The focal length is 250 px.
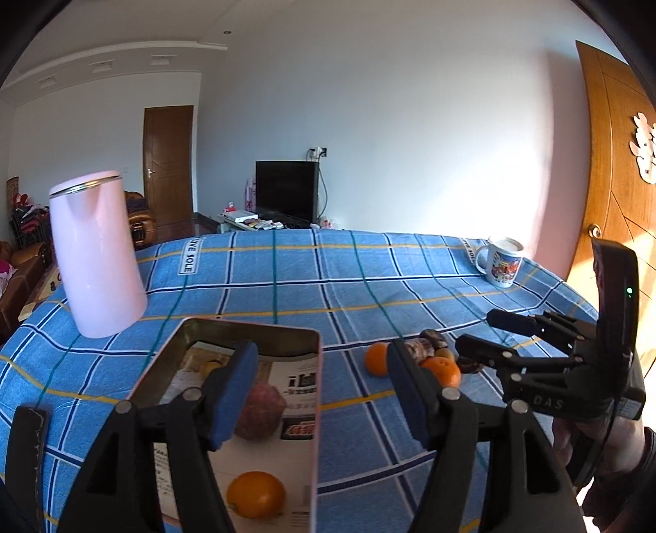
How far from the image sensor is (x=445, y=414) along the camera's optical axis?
66 mm

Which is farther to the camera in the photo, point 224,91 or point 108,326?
point 224,91

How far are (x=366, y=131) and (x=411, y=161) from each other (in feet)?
1.20

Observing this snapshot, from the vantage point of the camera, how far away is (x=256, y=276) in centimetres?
40.8

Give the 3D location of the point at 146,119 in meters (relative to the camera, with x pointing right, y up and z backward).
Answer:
(-2.737, 2.526, -2.609)

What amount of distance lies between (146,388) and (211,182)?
3.72m

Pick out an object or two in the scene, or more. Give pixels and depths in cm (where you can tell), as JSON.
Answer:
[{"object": "pink tin box", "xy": [230, 332], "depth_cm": 24.7}, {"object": "tall pink kettle", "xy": [96, 254]}, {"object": "purple-red fruit", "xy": [259, 410], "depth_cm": 15.7}, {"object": "printed mug", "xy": [502, 260], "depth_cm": 43.5}]

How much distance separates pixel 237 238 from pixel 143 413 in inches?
16.26

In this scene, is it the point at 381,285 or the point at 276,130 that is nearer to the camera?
the point at 381,285

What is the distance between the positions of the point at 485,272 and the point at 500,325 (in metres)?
0.38

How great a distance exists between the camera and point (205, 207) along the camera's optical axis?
363.7 cm

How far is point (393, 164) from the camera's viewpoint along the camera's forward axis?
1.31 m

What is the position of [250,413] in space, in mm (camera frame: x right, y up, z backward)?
(-50, -94, -154)

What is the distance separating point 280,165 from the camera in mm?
1757

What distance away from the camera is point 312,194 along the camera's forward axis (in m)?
1.62

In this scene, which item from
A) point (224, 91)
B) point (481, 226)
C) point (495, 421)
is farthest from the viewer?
point (224, 91)

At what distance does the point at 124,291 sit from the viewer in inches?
10.51

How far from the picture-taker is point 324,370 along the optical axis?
253 millimetres
